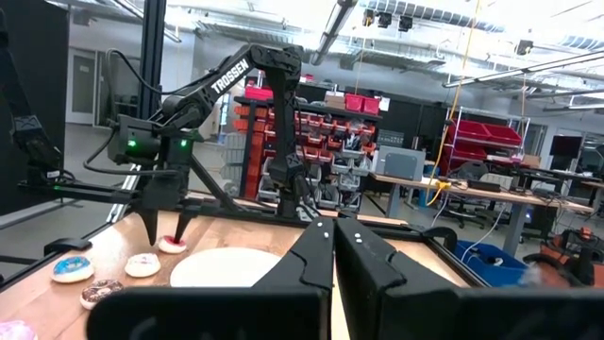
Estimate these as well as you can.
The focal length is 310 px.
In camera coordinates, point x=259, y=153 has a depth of 2.57 meters.
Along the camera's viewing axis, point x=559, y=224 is 3.25 meters out.
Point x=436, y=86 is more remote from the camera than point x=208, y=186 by 4.06 meters.
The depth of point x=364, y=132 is 2.28 meters.
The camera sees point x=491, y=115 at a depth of 4.74 meters.
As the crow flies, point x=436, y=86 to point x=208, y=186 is 4.88 meters.
